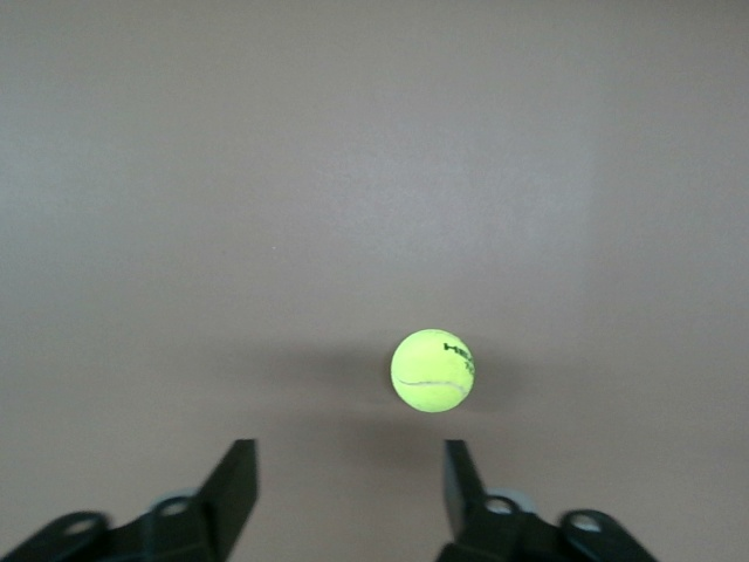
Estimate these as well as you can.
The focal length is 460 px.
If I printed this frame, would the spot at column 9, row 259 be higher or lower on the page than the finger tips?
Higher
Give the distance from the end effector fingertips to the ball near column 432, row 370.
Roughly 18.1 centimetres
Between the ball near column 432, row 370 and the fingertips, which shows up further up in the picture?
The ball near column 432, row 370
